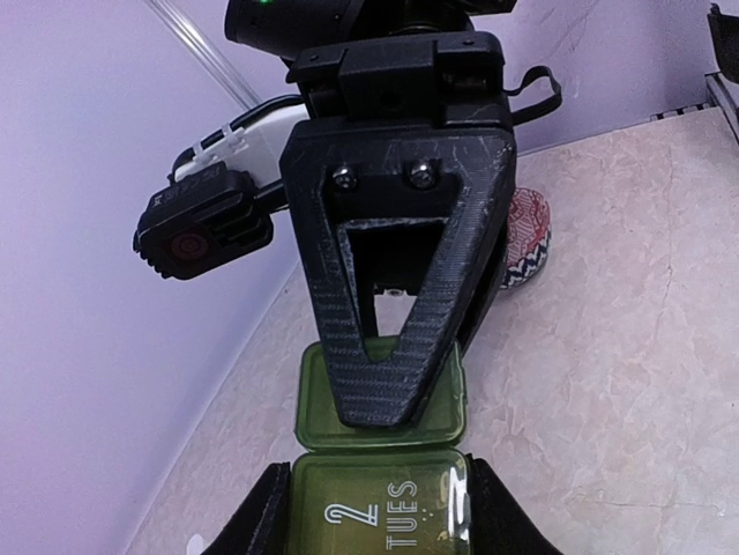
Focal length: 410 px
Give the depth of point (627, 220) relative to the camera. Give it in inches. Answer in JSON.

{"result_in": 13.0}

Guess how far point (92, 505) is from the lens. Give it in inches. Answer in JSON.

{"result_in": 18.2}

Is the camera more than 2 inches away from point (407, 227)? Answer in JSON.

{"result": true}

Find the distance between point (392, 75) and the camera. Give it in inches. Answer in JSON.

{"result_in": 3.9}

